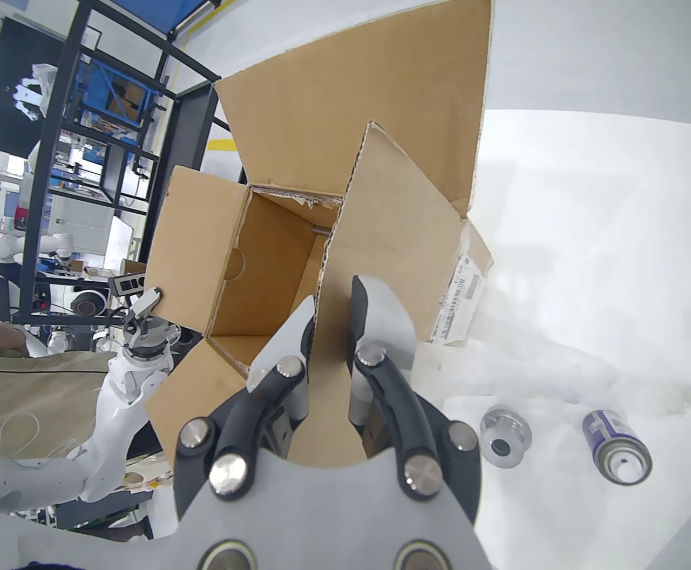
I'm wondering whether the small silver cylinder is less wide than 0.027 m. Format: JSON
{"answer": false}
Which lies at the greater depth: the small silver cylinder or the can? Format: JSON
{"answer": "small silver cylinder"}
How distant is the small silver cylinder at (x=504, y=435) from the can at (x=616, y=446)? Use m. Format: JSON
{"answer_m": 0.104}
